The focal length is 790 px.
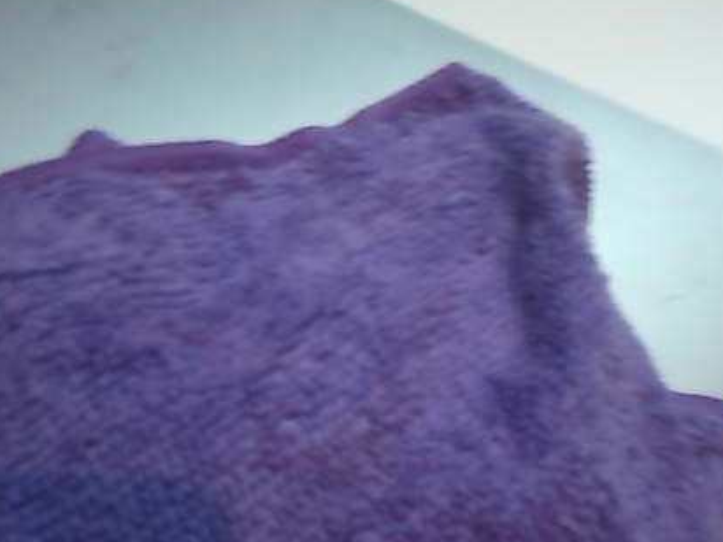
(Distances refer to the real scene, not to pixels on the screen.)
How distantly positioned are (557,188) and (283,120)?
7.7cm

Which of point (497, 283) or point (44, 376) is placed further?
point (497, 283)

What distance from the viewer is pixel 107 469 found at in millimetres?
101

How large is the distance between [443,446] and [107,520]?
5.1 centimetres

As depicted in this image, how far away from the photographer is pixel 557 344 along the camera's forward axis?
14.2 cm

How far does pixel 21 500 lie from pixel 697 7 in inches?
10.96

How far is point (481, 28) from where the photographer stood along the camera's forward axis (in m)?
0.235

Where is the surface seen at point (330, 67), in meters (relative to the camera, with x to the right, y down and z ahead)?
(-0.008, -0.054, 0.218)

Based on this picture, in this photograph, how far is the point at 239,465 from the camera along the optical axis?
108 mm

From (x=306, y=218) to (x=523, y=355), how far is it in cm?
4.7

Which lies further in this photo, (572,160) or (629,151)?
(629,151)

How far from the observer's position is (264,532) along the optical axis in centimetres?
10.4

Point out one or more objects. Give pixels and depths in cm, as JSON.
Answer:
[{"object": "rag", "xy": [313, 460], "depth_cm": 11.4}, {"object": "lid", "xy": [106, 37], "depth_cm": 21.2}]

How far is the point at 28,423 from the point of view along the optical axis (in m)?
0.103

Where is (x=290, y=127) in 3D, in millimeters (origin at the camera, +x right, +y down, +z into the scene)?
(-18, -36, 205)

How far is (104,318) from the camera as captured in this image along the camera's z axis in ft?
0.385

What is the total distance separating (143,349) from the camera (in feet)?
0.379
